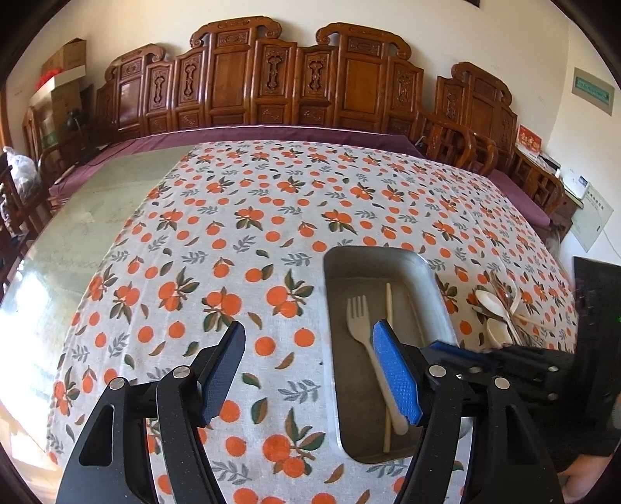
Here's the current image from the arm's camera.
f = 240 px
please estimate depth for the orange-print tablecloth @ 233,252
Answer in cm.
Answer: 30.8 cm
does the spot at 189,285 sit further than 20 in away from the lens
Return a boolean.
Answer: false
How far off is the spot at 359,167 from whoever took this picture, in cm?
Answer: 52.4 cm
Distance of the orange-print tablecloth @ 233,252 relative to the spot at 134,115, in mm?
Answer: 1518 mm
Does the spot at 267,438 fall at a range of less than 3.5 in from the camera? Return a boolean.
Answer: false
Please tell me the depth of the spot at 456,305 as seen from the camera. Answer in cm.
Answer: 27.7 cm
